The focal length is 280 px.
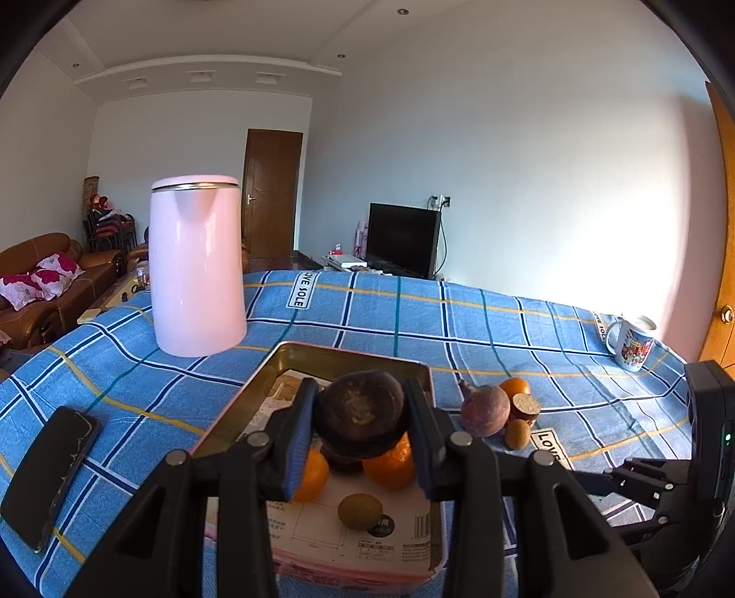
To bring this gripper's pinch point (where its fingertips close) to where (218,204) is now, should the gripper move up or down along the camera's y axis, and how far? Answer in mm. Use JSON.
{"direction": "up", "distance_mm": 158}

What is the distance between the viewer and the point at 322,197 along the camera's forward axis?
3.449 metres

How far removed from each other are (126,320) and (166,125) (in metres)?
4.315

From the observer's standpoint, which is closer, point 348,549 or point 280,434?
point 280,434

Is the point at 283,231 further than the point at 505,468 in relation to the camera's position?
Yes

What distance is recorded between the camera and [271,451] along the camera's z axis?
73 mm

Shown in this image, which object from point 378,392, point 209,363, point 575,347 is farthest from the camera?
point 575,347

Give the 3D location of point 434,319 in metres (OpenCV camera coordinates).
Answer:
(0.119, 0.007, 0.432)

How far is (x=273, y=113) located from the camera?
3384 mm

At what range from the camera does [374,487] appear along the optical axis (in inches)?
6.86

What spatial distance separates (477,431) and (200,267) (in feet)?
1.079

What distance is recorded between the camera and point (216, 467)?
2.66 inches

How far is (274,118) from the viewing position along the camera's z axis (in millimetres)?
3436

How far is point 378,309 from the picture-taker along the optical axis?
17.22 inches

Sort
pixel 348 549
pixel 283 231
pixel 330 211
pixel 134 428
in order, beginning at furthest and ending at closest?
1. pixel 283 231
2. pixel 330 211
3. pixel 134 428
4. pixel 348 549

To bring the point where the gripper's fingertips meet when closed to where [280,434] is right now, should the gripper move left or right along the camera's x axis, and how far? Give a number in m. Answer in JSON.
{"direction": "left", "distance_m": 0.025}

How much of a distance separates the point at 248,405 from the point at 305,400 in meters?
0.138

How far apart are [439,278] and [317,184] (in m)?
2.680

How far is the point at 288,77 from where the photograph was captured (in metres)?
2.739

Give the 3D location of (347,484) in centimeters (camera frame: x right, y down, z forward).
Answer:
(-0.9, 12.1, 17.5)

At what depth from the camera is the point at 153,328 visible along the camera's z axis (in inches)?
12.92

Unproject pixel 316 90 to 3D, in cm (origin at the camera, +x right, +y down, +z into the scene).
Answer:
(-65.5, -340.2, 322.7)

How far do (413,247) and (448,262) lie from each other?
0.832 feet

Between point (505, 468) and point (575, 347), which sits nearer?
point (505, 468)

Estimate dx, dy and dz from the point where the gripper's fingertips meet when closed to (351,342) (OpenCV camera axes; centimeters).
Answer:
(-1.0, 0.2, 25.2)

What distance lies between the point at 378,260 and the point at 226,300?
75.09 inches

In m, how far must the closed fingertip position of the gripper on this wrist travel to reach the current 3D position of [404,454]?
0.071
